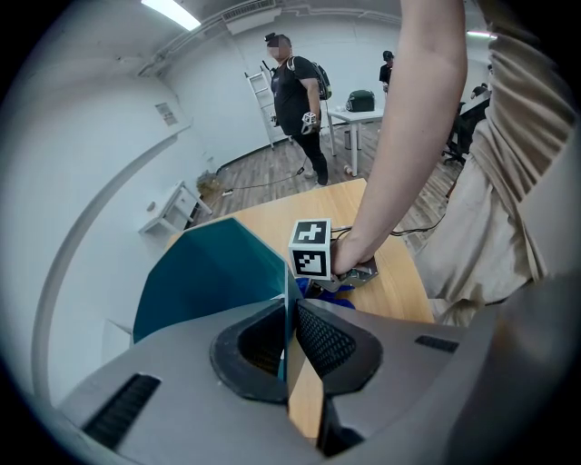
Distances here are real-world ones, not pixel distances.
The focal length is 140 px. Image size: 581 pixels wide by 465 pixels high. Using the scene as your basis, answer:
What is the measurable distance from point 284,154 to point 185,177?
218.9 centimetres

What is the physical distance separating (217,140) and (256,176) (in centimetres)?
186.1

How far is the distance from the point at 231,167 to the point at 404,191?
4062mm

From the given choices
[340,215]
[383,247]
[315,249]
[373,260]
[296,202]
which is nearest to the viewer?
[315,249]

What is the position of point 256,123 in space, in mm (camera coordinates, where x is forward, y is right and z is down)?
(2846, -875, -2696)

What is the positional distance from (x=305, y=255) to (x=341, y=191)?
450mm

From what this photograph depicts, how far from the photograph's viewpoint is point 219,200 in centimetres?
247.9

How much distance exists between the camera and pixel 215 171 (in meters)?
3.417

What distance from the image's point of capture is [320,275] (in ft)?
0.707

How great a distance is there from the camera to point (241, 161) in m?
3.395

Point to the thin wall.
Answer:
[285, 305]

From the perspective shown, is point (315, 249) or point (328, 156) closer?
point (315, 249)

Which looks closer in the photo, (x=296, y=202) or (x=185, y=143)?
(x=296, y=202)

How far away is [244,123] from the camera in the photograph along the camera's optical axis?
9.118 feet

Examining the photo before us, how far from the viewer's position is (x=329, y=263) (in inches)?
7.82

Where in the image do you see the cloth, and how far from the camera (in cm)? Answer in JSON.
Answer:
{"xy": [320, 293], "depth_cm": 28.6}

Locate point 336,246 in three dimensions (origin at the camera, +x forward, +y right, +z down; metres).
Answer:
(0.235, 0.079, 0.026)

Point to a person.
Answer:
[297,85]

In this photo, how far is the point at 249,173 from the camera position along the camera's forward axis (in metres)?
2.742

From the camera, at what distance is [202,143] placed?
9.594ft
